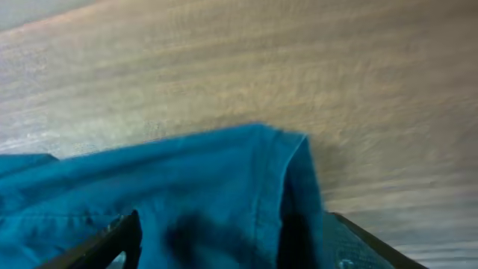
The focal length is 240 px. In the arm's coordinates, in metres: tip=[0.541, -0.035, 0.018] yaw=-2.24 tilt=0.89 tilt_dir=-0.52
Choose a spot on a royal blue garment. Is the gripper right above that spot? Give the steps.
Royal blue garment: pixel (216, 183)
Where the gripper would land: (246, 228)
Error right in the image ~ -0.016 m
Error up in the image ~ 0.023 m
Image right, in the arm's axes = (cos(yaw), sin(yaw)) = (cos(-2.24), sin(-2.24)) = (-0.620, -0.784)
Image up, in the arm's axes = (-sin(yaw), cos(yaw)) = (0.784, -0.620)
Move = error right * image right + error up * image up = -0.016 * (-0.620, -0.784) + 0.023 * (0.784, -0.620) = (0.028, -0.002) m
Target = tip + move = (0.541, -0.035) + (0.028, -0.002) = (0.569, -0.037) m
Distance to move = sqrt(0.028**2 + (-0.002)**2) = 0.028 m
Lined up (within 0.02 m)? 0.028 >= 0.02, so no
